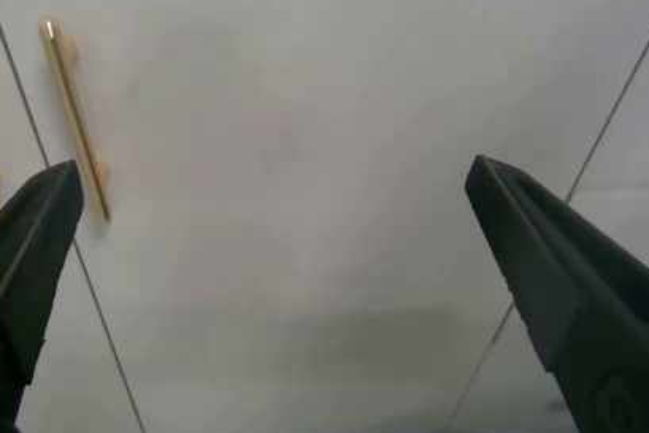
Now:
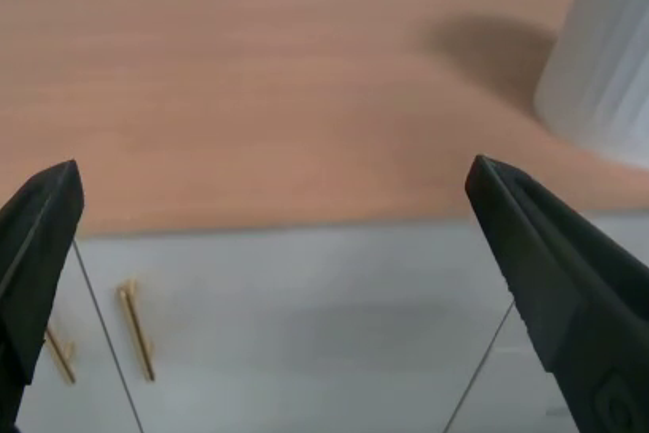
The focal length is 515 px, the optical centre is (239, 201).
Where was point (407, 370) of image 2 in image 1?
[463, 222]
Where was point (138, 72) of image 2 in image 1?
out of view
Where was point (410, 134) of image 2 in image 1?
out of view
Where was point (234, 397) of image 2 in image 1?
[217, 268]
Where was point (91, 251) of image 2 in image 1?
out of view
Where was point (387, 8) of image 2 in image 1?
out of view
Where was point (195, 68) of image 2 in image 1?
out of view
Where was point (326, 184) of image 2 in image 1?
out of view
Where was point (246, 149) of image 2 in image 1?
out of view
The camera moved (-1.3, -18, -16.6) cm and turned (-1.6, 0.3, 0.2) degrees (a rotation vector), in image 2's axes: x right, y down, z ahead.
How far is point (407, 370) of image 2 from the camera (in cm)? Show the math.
In image 1: (463, 222)
Lens distortion: small
With the camera's turn undone = (463, 222) rotated by (1.6, -0.3, -0.2) degrees = (460, 207)
Disparity in y = 207 - 370 = -163 px
Pixels from centre = 207 - 201 = 6 px
Depth = (focal length * move down - pixels from centre * move ahead) / disparity = (515 * (-18) - 6 * (-16.6)) / (-163) = (-9270 - (-99.6)) / (-163) = -9170.4 / (-163) = 56.3 cm
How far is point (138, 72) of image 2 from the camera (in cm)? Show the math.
In image 1: out of view, so can't triangulate
Depth ≈ 53.5 cm
